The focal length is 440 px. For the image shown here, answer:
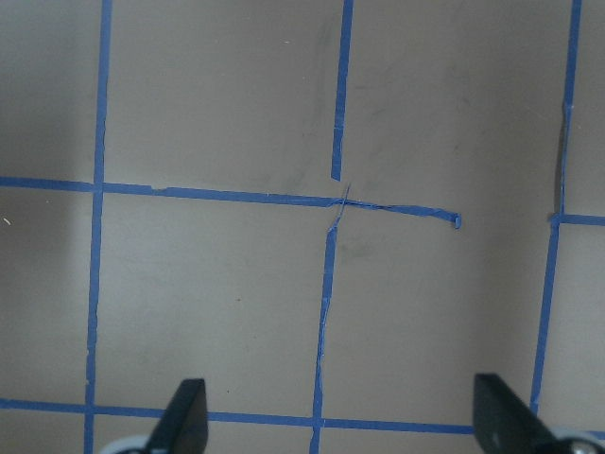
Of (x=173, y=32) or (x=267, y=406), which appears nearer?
(x=173, y=32)

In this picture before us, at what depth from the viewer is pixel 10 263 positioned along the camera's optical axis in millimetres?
454

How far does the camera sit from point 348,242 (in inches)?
18.13

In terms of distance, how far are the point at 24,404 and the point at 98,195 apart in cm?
23.9

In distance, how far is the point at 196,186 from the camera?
452 millimetres

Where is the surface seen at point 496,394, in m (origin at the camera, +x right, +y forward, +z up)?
(0.057, 0.129, -0.049)

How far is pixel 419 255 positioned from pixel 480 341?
0.381 ft

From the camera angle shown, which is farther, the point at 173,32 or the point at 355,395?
the point at 355,395

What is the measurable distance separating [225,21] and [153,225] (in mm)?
219

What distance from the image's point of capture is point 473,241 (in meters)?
0.46

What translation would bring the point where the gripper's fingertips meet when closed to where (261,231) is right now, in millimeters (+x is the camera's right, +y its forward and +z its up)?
(-56, 297, 55)

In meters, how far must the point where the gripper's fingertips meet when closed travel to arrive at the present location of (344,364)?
0.32

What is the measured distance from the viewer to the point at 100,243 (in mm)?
455

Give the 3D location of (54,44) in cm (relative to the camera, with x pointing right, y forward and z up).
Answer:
(-25.0, 43.8, 18.5)

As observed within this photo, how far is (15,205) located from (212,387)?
27.8 cm

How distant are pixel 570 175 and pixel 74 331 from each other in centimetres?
54.7

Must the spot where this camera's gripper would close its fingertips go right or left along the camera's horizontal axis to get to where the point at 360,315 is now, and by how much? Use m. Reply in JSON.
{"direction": "right", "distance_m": 0.048}

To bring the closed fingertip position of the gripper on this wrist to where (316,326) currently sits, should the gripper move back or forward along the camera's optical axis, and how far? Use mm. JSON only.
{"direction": "forward", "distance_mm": 306}

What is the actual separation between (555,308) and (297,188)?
1.004 feet

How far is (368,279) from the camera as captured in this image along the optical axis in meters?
0.46

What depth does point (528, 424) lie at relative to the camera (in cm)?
11.2

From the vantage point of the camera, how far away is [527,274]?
46.7 centimetres

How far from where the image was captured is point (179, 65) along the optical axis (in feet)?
1.45

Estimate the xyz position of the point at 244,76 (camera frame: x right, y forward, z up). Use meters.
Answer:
(-0.060, 0.445, 0.155)
